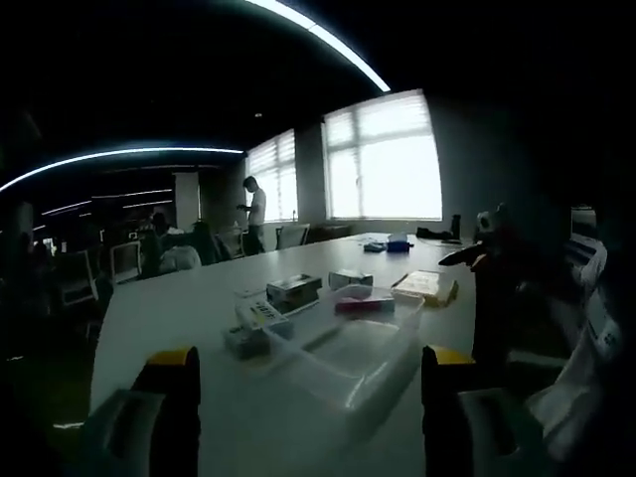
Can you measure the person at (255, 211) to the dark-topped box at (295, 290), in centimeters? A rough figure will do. My estimate is 313 cm.
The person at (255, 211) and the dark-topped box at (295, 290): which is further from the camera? I'd go with the person.
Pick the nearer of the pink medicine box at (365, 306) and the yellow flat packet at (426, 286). The pink medicine box is closer to the camera.
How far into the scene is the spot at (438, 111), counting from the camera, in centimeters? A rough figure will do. 182 cm from the camera.
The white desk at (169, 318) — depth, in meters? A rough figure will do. Depth: 0.43 m.
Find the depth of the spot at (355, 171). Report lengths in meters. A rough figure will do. The depth is 2.92 m.
